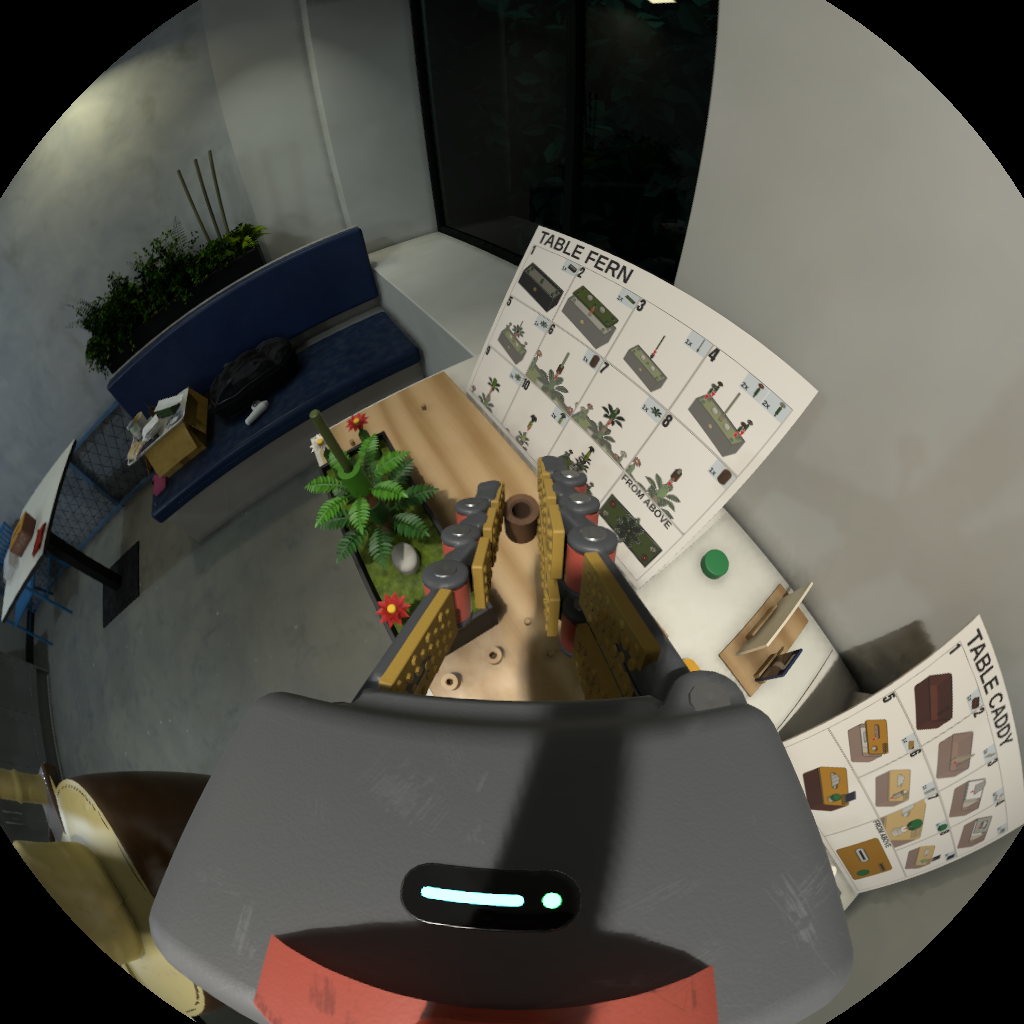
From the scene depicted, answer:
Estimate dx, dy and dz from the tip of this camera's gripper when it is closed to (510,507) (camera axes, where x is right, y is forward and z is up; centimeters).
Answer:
(-0.5, 1.3, 0.3)

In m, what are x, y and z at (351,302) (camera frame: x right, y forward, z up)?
(-0.823, 1.515, 1.075)

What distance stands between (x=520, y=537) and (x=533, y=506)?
19mm

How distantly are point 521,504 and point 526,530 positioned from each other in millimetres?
14

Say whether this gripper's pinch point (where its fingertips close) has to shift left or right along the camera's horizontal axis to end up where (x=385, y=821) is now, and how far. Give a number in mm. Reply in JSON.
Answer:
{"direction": "left", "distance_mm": 19}

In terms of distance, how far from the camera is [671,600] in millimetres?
411

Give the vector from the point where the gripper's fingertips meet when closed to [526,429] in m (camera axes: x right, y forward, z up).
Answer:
(0.017, 0.336, 0.118)

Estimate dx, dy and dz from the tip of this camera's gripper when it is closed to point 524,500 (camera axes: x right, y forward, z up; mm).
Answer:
(2, 15, 7)

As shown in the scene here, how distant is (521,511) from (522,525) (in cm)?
1.7

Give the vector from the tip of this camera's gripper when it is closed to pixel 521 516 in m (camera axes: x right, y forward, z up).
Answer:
(0.001, 0.028, -0.002)

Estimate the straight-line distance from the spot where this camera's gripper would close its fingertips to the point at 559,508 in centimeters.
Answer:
5.0

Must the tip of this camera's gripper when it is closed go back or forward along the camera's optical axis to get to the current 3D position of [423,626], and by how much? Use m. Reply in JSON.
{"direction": "back", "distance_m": 0.081}

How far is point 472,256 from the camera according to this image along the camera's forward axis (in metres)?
1.43

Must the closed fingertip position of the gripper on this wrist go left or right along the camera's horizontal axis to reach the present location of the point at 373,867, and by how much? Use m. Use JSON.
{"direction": "left", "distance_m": 0.020}

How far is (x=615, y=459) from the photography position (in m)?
0.41

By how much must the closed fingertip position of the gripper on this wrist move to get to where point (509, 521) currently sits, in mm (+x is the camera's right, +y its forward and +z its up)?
(-5, 9, -4)

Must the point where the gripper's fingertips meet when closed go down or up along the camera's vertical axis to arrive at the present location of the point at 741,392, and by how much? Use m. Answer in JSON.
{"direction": "up", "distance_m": 0.114}

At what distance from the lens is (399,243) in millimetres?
1633

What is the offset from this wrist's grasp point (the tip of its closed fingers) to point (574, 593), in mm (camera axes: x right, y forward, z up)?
(15, -64, -23)

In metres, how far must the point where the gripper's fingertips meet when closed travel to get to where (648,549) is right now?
0.28
